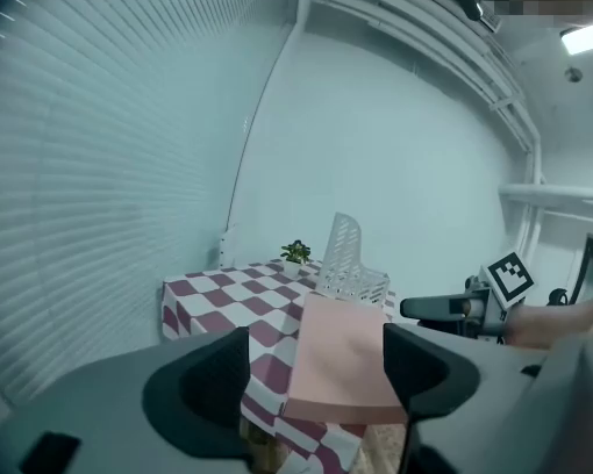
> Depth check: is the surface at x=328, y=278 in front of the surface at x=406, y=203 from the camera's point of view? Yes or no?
Yes
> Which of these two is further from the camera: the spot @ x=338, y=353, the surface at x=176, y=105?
The surface at x=176, y=105 lies farther out.
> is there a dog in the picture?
no
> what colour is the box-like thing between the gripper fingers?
pink
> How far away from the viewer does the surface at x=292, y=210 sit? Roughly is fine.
The depth is 1.08 meters.
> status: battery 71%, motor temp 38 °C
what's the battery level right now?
71%
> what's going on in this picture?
a gripper with dark fingers is at a pink box-like object in front of a checkered table that has a small potted plant and a white perforated holder on it.
